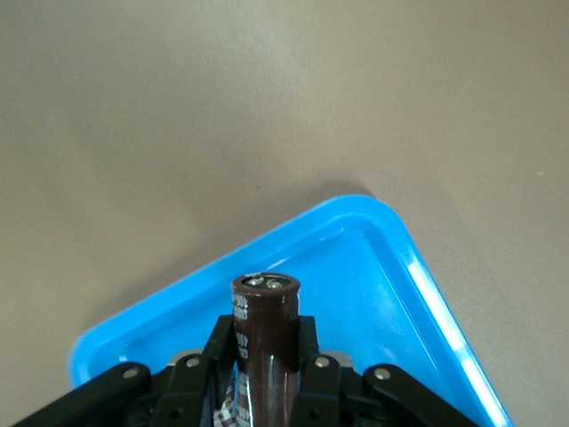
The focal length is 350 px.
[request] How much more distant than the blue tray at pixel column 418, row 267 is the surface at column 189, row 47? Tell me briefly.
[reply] About 4.6cm.
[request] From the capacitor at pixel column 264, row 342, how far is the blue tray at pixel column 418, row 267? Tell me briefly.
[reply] Close to 11.9cm.
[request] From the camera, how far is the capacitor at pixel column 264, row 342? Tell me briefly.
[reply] Depth: 13.9cm.
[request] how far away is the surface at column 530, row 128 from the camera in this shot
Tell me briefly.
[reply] Around 23.3cm.
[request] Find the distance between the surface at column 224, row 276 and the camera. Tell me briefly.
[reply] I'd say 23.0cm.
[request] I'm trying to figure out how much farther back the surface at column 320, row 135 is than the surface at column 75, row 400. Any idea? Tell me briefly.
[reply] 15.4cm.
